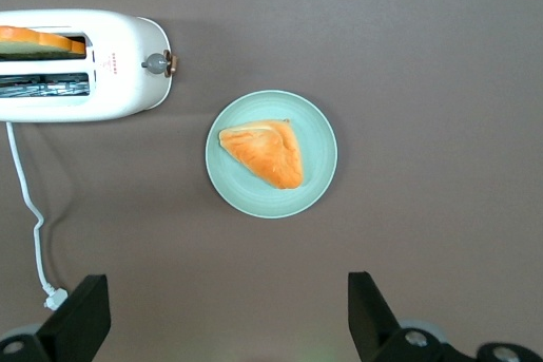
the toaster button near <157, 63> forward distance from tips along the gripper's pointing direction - 33 centimetres
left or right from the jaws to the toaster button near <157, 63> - left
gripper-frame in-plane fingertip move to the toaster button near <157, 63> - 11 centimetres to the left; 9 centimetres up
